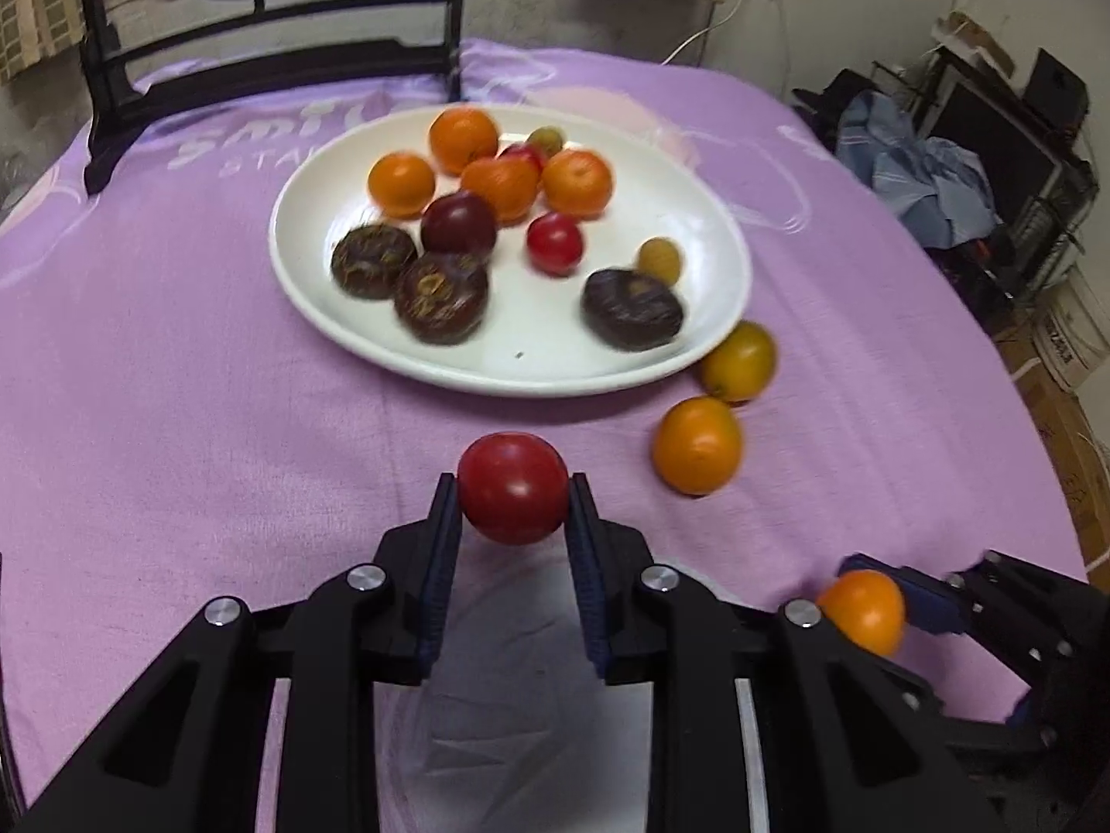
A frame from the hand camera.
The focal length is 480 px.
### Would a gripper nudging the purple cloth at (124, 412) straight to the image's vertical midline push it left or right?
Right

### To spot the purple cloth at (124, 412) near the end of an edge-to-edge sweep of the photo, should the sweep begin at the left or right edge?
Right

